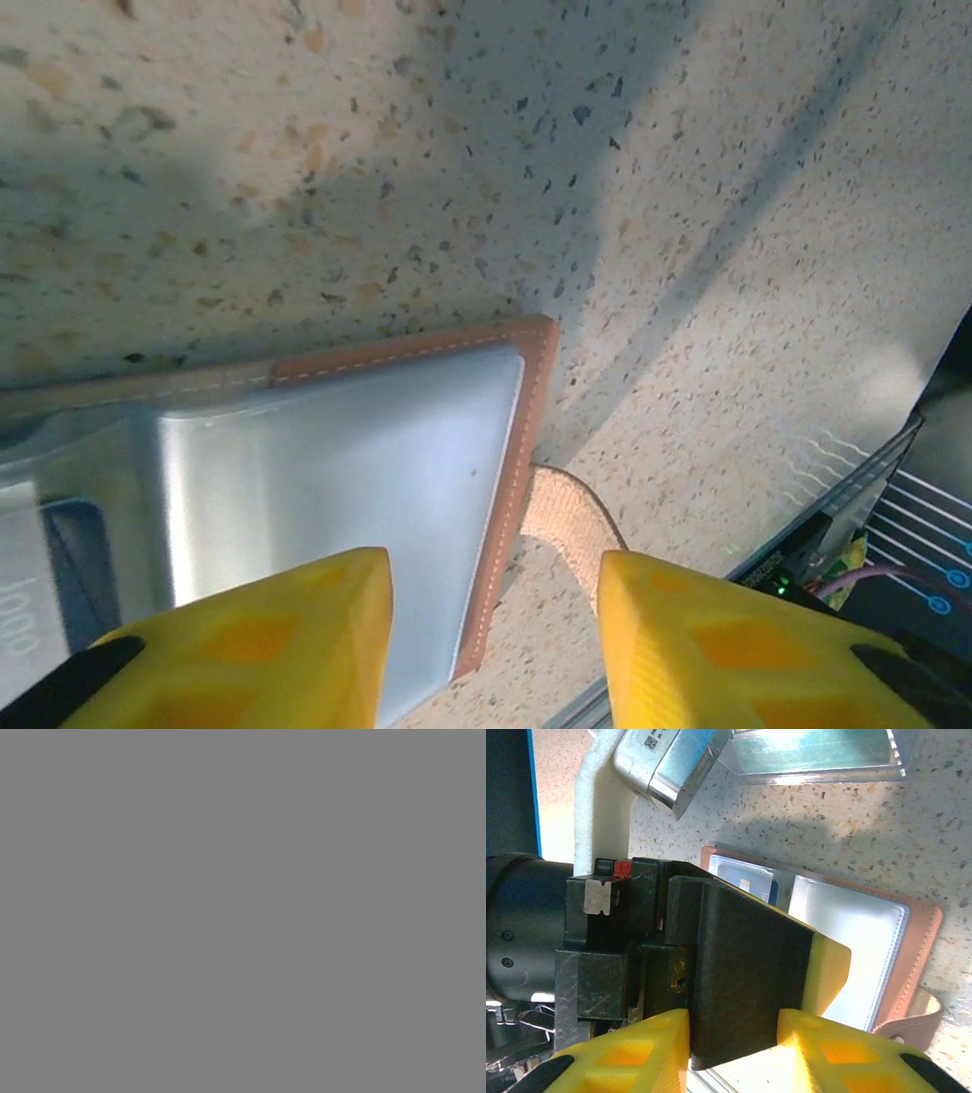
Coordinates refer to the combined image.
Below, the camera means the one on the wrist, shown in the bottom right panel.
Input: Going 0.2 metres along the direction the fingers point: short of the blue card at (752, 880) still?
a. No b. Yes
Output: a.
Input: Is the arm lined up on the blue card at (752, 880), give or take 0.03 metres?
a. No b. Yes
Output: b.
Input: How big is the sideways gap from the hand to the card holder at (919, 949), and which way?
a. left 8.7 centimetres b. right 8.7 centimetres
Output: b.
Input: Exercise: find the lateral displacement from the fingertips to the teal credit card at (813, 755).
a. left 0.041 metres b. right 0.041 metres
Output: b.
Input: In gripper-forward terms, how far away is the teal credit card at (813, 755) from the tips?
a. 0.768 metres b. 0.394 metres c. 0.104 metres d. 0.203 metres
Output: c.
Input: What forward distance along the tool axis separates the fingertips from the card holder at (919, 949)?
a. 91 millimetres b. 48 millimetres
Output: b.
